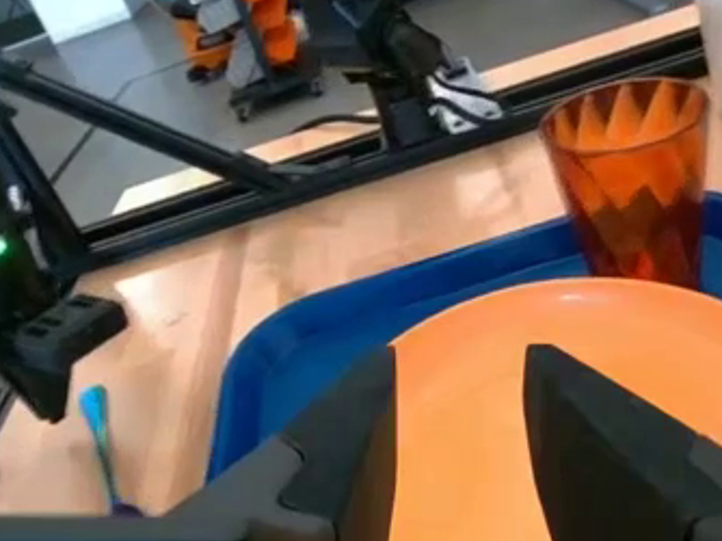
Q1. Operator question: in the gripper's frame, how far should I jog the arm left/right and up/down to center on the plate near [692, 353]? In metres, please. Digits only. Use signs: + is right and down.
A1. (+0.136, +0.110)

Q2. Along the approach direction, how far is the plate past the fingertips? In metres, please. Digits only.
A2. 0.204

